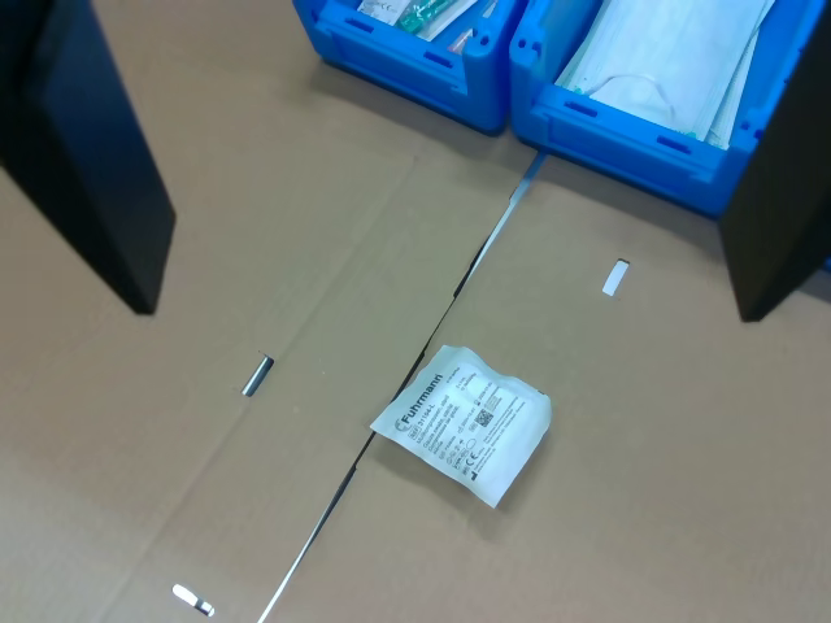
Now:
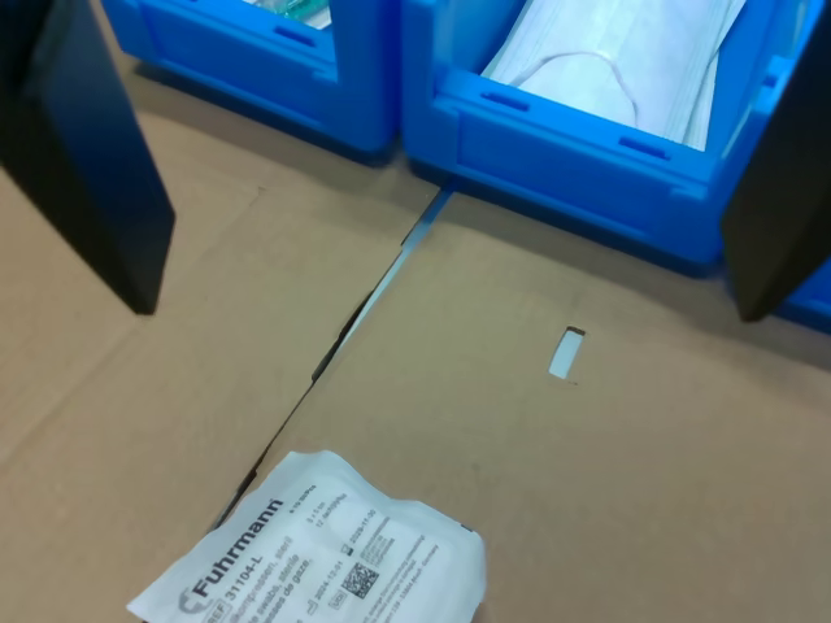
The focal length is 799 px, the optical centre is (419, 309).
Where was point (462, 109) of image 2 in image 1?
[551, 115]
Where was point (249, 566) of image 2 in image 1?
[428, 409]
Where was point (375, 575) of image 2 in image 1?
[492, 416]
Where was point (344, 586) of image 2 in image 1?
[476, 420]
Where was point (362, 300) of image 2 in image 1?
[484, 240]
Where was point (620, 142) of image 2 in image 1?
[657, 140]
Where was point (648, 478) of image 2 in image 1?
[657, 360]
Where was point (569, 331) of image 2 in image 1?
[619, 261]
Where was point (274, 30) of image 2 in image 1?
[424, 55]
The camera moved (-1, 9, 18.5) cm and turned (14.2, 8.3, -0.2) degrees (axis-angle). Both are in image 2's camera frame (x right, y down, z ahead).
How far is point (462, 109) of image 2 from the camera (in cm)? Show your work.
Match in image 1: (551, 115)
Lens distortion: small
With the camera's turn undone = (551, 115) rotated by (-14.2, -8.3, 0.2) degrees = (432, 318)
Parallax in y = 318 − 109 = 209 px
Pixels from centre = 318 − 309 = 9 px
Depth = (focal length × move down − pixels from centre × move ahead) / parallax = (799 × 9 − 9 × 18.5) / 209 = (7191 − 166.5) / 209 = 7024.5 / 209 = 33.6 cm
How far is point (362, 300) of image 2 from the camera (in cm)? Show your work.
Match in image 1: (484, 240)
Lens distortion: small
With the camera's turn undone = (484, 240) rotated by (-14.2, -8.3, 0.2) degrees = (367, 440)
Parallax in y = 440 − 300 = 140 px
Pixels from centre = 440 − 309 = 131 px
Depth = (focal length × move down − pixels from centre × move ahead) / parallax = (799 × 9 − 131 × 18.5) / 140 = (7191 − 2423.5) / 140 = 4767.5 / 140 = 34.1 cm
